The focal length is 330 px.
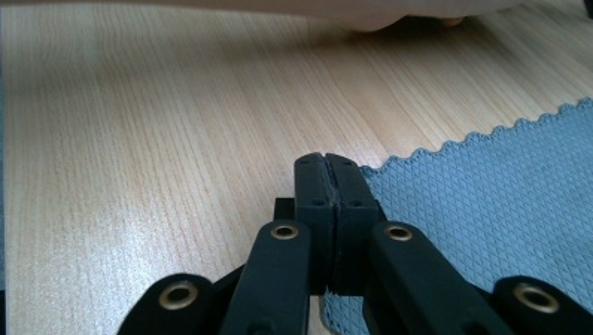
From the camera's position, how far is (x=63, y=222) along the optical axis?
0.338 ft

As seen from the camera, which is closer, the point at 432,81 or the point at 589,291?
the point at 589,291

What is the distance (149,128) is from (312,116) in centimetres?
6.5

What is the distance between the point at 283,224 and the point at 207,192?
0.049m

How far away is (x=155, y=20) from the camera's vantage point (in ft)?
0.518

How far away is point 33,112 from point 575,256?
7.66 inches

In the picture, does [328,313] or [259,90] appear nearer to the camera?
[328,313]

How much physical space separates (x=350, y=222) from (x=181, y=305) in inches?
1.56

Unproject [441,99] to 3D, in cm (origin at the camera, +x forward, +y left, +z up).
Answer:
(15.0, -6.8, 3.2)

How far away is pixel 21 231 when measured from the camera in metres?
0.100

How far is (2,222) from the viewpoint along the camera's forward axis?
0.335ft

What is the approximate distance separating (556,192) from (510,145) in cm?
3.1

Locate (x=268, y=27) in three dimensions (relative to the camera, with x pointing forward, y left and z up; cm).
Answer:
(16.4, 1.4, 7.1)

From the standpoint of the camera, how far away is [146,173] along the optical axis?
0.115 metres

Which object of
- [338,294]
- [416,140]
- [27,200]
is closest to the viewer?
[338,294]

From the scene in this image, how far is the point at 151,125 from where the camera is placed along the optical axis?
0.126 meters

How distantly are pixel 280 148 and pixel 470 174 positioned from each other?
0.077m

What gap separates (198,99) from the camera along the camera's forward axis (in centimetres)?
13.5

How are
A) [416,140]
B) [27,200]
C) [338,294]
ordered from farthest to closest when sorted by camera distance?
[416,140], [27,200], [338,294]

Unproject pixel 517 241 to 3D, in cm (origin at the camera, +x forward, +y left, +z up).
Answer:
(10.0, -6.9, -2.3)

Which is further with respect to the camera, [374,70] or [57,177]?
[374,70]

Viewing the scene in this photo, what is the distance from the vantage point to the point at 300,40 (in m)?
0.161

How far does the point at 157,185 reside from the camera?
0.371 feet
